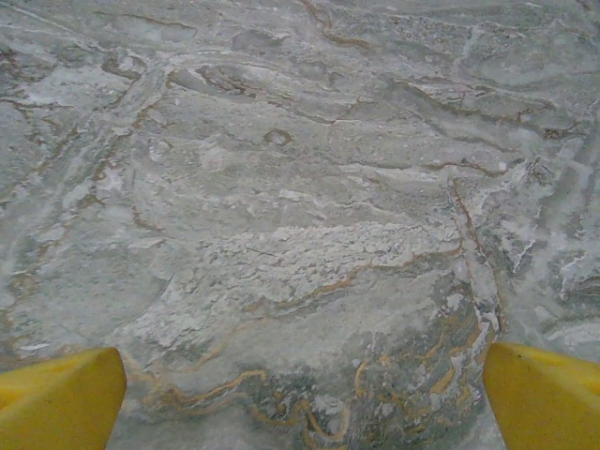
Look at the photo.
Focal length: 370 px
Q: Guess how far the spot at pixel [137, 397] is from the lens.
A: The spot at pixel [137, 397] has a depth from the camera of 140 mm.
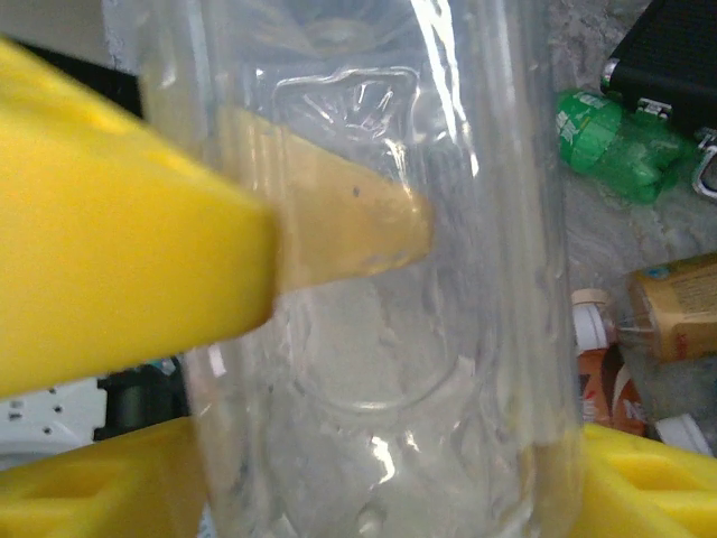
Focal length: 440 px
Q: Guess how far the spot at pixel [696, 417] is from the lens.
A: The spot at pixel [696, 417] has a depth from the camera of 305 mm.
